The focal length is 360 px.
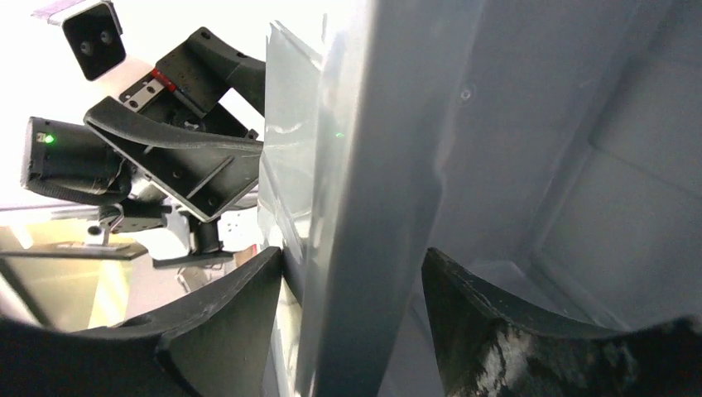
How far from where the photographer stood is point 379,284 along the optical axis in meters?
0.10

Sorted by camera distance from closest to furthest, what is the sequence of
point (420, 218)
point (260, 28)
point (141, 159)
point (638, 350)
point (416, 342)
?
1. point (638, 350)
2. point (420, 218)
3. point (141, 159)
4. point (416, 342)
5. point (260, 28)

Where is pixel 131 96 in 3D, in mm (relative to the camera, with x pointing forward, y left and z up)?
(256, 161, 77)

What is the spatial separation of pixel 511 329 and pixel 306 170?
0.08 metres

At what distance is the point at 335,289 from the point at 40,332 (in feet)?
0.21

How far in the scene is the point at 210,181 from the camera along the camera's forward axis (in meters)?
0.25

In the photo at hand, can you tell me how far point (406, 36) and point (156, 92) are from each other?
259mm

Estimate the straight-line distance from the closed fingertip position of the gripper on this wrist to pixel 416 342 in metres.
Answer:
0.18

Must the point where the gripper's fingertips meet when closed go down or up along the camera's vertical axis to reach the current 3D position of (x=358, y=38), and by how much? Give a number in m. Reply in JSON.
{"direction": "up", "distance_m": 0.052}

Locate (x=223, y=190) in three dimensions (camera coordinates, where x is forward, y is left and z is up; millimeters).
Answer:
(251, 92, 8)

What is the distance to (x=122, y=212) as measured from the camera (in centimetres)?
35.8

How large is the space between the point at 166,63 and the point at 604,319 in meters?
0.42

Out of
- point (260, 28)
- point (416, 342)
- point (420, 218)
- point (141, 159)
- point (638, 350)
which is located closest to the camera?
point (638, 350)

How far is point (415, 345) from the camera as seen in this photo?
295 millimetres

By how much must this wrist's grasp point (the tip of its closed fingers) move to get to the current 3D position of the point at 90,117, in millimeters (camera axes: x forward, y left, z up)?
(62, 157, 70)

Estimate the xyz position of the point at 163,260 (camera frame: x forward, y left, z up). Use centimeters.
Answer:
(58.6, 31.4, -9.6)

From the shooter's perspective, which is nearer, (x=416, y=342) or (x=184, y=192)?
(x=184, y=192)

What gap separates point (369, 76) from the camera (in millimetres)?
74

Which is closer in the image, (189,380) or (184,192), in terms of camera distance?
(189,380)

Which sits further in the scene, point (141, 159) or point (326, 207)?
point (141, 159)

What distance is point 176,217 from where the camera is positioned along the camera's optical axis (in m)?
0.51

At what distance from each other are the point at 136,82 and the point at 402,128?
26.3 cm

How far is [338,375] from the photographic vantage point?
10.5 cm

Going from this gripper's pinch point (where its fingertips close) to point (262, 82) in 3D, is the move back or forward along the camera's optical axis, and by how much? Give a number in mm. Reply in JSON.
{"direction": "forward", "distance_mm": 148}

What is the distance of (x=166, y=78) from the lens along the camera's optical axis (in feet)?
0.90

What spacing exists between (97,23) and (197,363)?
27.2 cm

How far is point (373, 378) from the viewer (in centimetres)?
11.0
